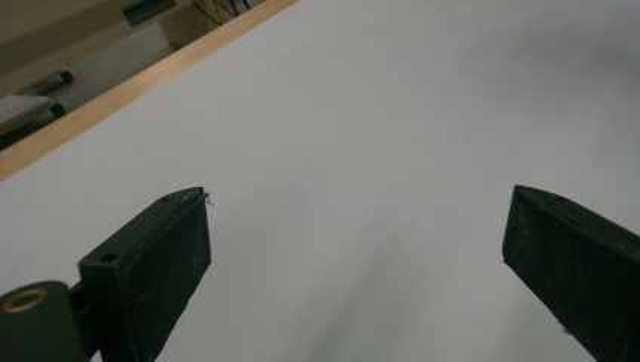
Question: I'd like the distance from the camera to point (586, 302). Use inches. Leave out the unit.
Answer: 2.8

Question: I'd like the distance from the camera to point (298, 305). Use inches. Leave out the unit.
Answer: 6.9

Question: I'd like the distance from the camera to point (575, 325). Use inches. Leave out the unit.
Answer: 2.9

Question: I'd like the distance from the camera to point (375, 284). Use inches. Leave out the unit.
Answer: 7.0

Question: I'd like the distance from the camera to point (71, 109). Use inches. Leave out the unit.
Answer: 55.2

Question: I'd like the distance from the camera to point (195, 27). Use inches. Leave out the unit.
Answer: 56.6

